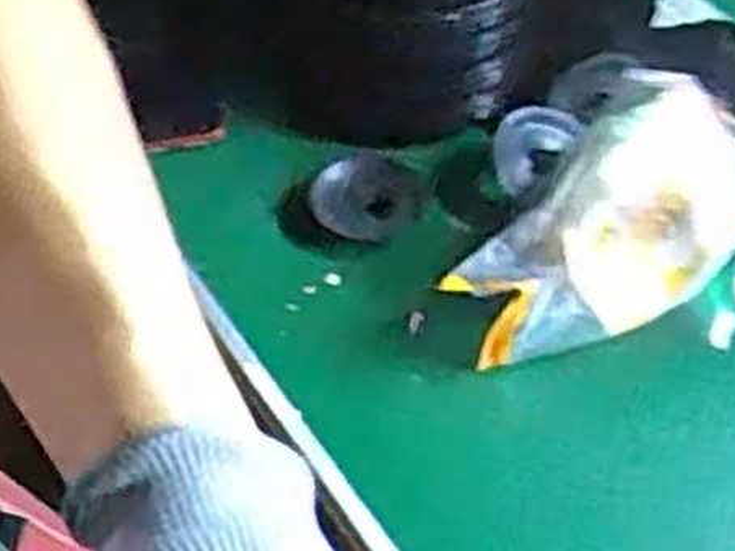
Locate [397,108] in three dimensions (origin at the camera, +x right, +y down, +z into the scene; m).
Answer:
(0.016, -0.096, 0.694)

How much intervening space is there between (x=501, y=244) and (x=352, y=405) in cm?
10.5

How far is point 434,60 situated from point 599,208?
131 millimetres

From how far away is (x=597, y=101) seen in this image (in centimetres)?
67.6

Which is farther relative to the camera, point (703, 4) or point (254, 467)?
point (703, 4)

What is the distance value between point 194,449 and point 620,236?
1.273 ft

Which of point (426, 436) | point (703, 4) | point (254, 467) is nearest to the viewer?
point (254, 467)

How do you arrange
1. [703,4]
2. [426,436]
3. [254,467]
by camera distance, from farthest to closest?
[703,4] → [426,436] → [254,467]

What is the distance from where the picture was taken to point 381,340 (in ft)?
1.990

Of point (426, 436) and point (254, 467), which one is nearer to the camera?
point (254, 467)

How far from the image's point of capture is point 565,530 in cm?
55.2

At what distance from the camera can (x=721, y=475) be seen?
562 mm

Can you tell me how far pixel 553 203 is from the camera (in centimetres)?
58.8

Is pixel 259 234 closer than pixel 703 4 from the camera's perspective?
Yes

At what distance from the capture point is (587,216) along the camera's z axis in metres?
0.589

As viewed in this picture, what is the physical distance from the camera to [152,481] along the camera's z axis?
0.241 metres

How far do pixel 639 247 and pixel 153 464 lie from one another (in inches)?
15.68

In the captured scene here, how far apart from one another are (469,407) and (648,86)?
19.8 cm

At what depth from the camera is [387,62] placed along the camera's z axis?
67.5cm

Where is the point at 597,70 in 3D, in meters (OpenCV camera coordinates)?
(0.123, -0.112, 0.675)

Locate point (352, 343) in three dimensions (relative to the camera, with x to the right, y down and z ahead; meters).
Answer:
(-0.009, 0.034, 0.607)

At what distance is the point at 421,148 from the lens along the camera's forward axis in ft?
2.235

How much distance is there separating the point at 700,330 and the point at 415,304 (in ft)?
0.445
